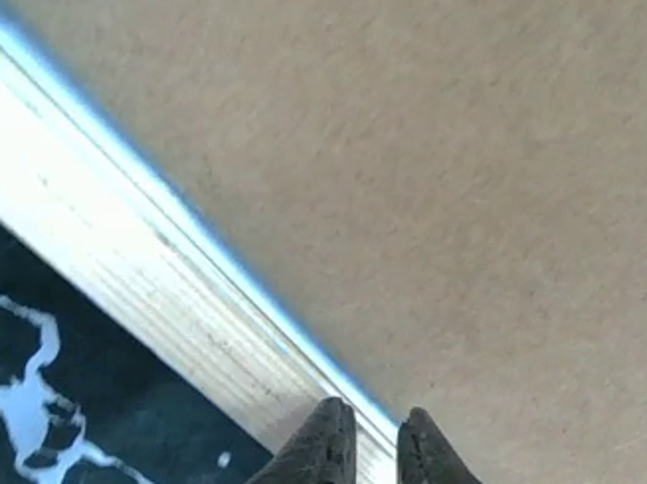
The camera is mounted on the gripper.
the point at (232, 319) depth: 6 in.
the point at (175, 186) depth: 6 in.
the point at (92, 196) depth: 5 in.
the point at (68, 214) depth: 5 in.
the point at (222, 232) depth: 6 in.
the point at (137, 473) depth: 7 in.
